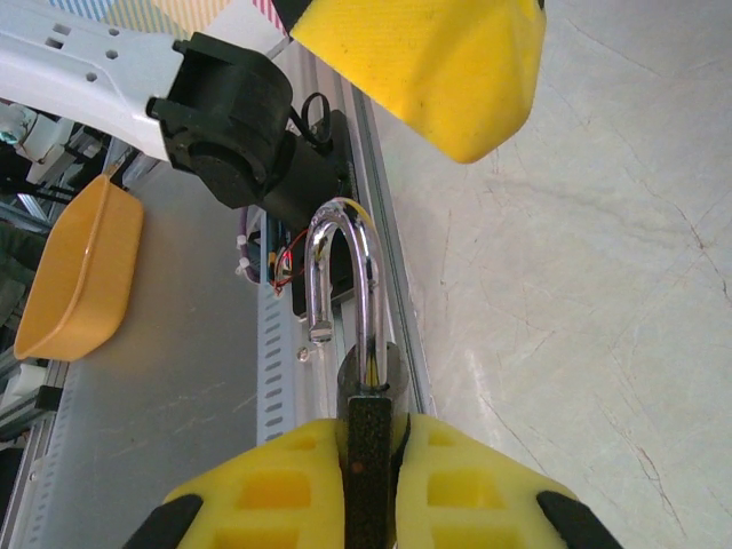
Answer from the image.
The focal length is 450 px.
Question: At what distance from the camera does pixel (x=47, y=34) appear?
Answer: ~25.7 cm

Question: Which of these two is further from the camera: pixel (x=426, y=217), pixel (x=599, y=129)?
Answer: Pixel (x=426, y=217)

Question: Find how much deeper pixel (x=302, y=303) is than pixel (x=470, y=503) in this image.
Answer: ~27.5 cm

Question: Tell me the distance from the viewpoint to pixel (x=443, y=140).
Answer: ~8.7 cm

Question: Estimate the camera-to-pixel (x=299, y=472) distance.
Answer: ~6.8 cm

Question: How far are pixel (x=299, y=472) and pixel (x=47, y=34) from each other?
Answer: ~30.5 cm

